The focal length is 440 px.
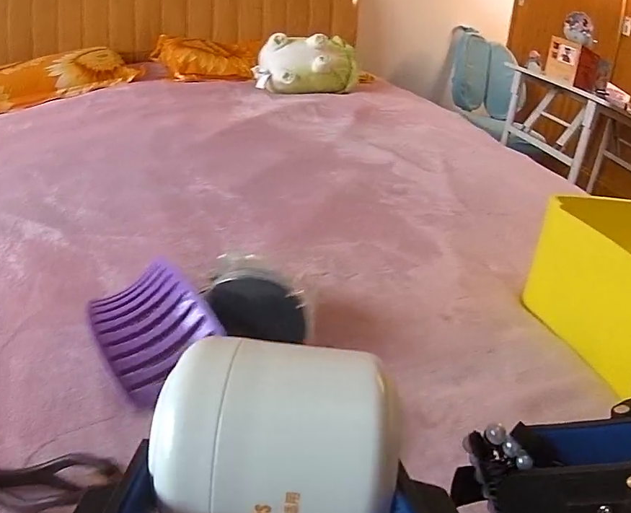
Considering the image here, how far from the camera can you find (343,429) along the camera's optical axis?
0.300 feet

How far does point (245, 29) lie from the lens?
65.07 inches

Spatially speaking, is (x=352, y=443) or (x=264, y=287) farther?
(x=264, y=287)

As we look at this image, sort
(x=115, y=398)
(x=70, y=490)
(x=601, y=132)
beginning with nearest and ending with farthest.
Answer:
1. (x=70, y=490)
2. (x=115, y=398)
3. (x=601, y=132)

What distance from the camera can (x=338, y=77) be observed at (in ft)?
4.260

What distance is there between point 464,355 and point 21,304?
14.25 inches

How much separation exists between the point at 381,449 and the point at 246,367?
0.037 meters

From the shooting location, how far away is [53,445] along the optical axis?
0.203m

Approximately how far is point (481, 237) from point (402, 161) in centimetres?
26.8

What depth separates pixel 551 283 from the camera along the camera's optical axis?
1.322 feet

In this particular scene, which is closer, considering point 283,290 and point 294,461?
point 294,461

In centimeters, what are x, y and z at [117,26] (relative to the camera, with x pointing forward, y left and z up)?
(144.0, 72.2, 93.8)

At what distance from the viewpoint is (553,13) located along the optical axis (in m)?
1.925

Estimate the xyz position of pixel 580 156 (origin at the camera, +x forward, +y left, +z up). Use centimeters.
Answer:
(122.0, -85.2, 35.8)

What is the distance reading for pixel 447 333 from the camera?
0.344 metres

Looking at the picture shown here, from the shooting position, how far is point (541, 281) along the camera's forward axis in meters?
0.417

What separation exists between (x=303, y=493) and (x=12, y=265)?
40.2 centimetres

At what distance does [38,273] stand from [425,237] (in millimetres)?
416

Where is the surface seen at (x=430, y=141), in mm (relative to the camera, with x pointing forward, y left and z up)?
(957, -259, 264)

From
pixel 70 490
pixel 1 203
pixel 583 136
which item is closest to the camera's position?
pixel 70 490

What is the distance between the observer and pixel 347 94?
1.325 m

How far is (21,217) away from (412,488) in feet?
1.726

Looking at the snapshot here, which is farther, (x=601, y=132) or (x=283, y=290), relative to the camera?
(x=601, y=132)
